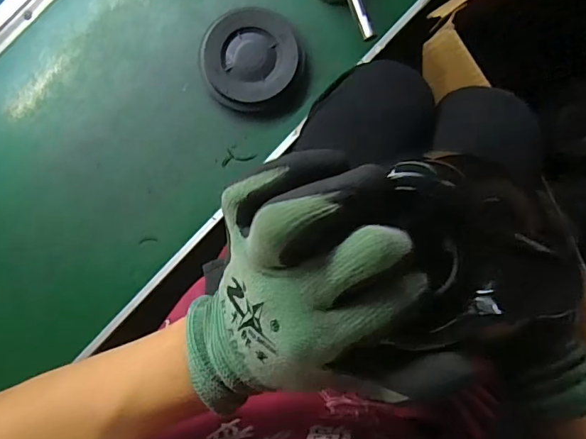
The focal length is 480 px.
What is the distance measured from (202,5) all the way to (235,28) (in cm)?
5.9

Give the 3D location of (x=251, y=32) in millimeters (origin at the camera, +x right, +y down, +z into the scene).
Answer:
(-49, -221, 549)

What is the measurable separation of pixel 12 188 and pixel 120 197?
5.03 inches

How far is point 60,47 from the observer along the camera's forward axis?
0.559m

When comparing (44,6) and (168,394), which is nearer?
(168,394)

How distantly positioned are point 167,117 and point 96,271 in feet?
0.671

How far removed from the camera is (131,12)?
559 millimetres

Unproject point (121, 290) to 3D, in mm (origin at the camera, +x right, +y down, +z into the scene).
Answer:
(-207, 85, 573)

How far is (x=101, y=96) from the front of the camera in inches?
22.13

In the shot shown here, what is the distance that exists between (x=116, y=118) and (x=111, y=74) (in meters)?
0.054

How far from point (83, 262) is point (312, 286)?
45.3cm

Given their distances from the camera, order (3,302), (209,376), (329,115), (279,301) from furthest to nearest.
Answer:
(3,302)
(329,115)
(209,376)
(279,301)

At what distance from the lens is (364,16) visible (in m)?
0.514

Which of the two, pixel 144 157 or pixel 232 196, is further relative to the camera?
pixel 144 157

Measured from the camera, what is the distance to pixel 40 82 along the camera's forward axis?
558mm

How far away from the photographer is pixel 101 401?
259mm

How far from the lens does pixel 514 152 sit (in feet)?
1.559

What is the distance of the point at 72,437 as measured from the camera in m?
0.257

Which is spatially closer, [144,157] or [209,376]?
[209,376]

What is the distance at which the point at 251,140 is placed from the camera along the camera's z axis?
56.1 cm

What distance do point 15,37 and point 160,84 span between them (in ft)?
0.627

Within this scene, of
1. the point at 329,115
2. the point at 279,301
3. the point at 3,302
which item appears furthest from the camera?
the point at 3,302

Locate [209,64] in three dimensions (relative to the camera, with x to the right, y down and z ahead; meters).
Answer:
(-0.098, -0.181, 0.545)
